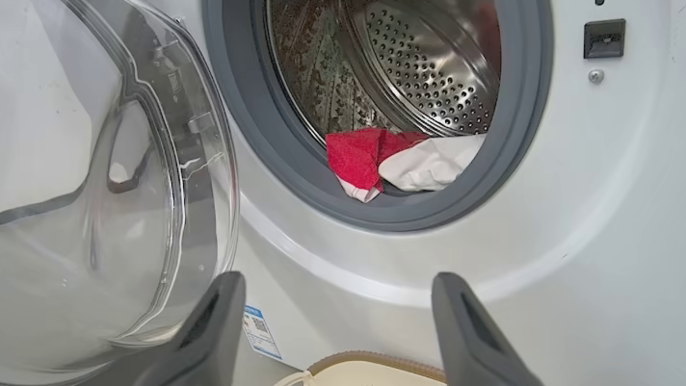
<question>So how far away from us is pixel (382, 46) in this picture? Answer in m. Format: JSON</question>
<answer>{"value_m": 0.738}</answer>
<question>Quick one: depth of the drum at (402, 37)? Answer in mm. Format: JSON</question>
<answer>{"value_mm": 733}</answer>
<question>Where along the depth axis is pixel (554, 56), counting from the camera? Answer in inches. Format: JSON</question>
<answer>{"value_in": 12.2}</answer>
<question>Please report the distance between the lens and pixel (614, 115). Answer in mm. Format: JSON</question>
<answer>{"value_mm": 301}</answer>
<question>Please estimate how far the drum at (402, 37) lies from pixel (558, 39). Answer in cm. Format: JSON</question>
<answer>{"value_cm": 45.6}</answer>
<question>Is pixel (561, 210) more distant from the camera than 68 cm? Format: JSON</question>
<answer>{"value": false}</answer>
